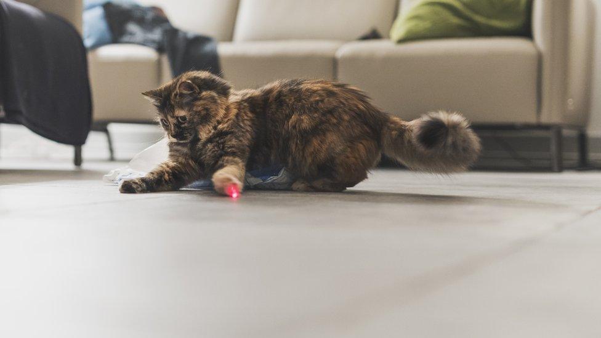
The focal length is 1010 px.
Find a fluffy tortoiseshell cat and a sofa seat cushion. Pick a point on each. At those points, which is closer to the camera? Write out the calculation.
Fluffy tortoiseshell cat: at (292, 135), depth ≈ 193.8 cm
Sofa seat cushion: at (447, 76), depth ≈ 290.0 cm
Compare the depths: 193.8 < 290.0
Closer to the camera: fluffy tortoiseshell cat
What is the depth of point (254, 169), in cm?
202.3
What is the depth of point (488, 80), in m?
2.862
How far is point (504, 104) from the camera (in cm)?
286.3
